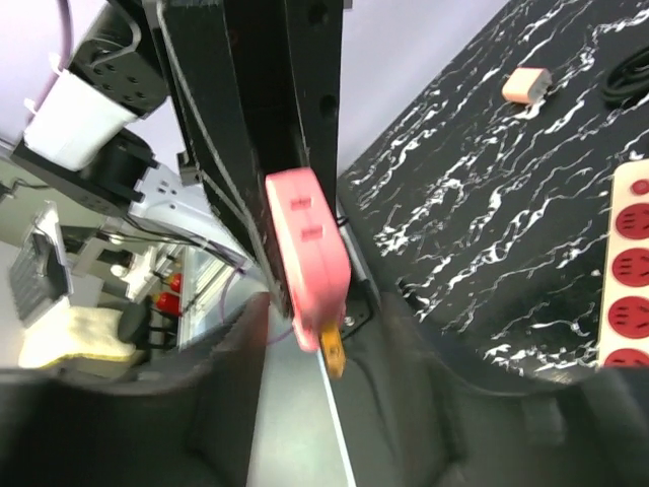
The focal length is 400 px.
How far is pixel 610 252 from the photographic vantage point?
36.0cm

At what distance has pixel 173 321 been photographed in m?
2.772

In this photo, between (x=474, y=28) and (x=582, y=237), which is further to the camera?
(x=474, y=28)

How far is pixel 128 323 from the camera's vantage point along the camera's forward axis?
2.193 meters

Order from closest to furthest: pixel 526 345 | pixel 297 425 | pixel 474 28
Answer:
pixel 526 345, pixel 297 425, pixel 474 28

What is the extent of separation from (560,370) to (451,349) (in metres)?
0.357

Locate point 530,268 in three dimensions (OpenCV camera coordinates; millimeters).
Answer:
(225, 23, 439)

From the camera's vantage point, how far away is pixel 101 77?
0.269 meters

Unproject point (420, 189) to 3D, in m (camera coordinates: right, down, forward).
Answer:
(0.145, -0.092, 0.625)

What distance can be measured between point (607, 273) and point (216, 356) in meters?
0.382

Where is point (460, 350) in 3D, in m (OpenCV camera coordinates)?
(0.030, 0.023, 0.090)

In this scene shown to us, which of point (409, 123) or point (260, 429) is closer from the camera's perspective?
point (260, 429)

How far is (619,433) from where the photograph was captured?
0.036 metres

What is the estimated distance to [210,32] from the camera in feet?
0.439

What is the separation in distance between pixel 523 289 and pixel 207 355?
42.5cm

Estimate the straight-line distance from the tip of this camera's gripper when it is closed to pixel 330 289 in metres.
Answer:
0.025

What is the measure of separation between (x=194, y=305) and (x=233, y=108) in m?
1.014

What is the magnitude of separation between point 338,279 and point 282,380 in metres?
0.590

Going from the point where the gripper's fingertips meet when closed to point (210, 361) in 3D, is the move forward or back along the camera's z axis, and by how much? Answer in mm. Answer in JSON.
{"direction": "back", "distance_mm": 63}

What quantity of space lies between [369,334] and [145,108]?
0.406 m

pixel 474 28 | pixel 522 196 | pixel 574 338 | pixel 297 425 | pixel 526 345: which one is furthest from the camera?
pixel 474 28

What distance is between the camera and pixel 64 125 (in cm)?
34.4

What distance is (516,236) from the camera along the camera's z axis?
469mm

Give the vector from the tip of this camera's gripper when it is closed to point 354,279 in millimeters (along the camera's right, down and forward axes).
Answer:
(43, 32, 492)

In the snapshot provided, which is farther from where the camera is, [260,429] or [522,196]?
[260,429]

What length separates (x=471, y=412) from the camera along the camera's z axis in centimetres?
6.4

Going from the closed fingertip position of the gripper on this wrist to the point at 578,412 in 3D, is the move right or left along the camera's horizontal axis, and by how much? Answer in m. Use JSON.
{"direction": "right", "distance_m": 0.028}
